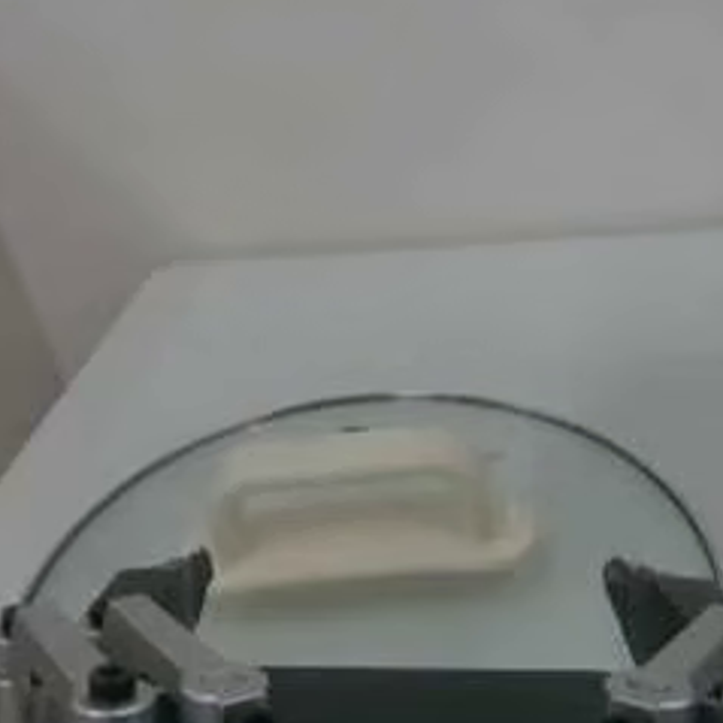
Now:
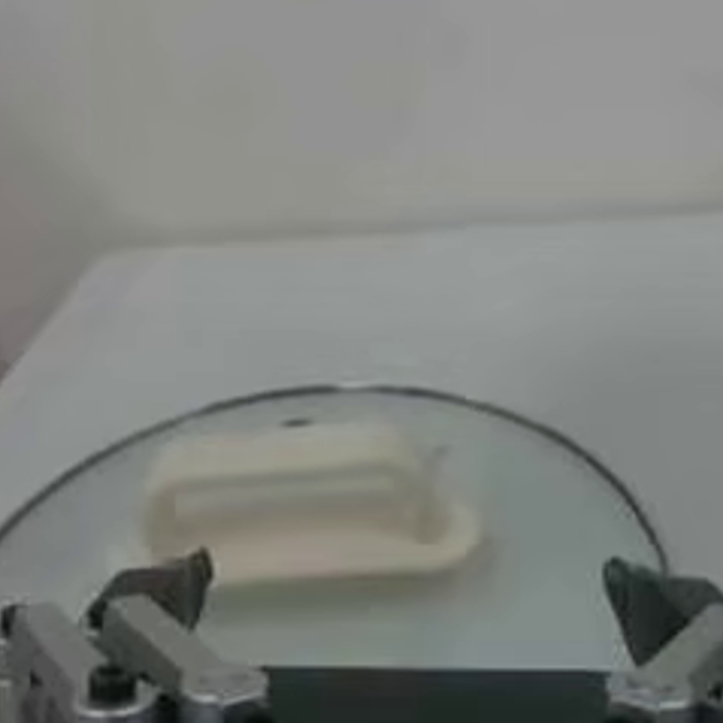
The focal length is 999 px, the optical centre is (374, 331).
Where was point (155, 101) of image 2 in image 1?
[210, 120]
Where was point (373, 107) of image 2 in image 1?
[421, 124]
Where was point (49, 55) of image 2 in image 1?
[109, 77]
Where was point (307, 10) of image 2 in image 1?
[357, 31]
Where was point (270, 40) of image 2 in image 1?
[321, 60]
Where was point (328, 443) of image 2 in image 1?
[389, 446]
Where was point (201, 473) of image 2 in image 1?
[268, 475]
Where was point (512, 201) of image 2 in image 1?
[557, 215]
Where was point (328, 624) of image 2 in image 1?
[388, 621]
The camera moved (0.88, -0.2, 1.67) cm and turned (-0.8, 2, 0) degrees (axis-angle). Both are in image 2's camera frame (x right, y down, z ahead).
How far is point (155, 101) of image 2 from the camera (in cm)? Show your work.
Match in image 1: (210, 120)
Lens distortion: small
Corrected for the turn = (210, 120) rotated by (0.8, -2, 0) degrees = (173, 104)
Disparity in x = 173 - 155 = 18 px
Pixels from centre = 173 - 374 = -201 px
Depth = (focal length * move right - pixels from centre * move ahead) / disparity = (999 * 0.88 - (-201) * 1.67) / 18 = (879.12 - (-335.67)) / 18 = 1214.79 / 18 = 67.5 cm
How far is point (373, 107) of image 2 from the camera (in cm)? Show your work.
Match in image 1: (421, 124)
Lens distortion: small
Corrected for the turn = (421, 124) rotated by (0.8, -2, 0) degrees = (386, 110)
Disparity in x = 386 - 373 = 13 px
Pixels from centre = 386 - 374 = 12 px
Depth = (focal length * move right - pixels from centre * move ahead) / disparity = (999 * 0.88 - 12 * 1.67) / 13 = (879.12 - 20.04) / 13 = 859.08 / 13 = 66.1 cm
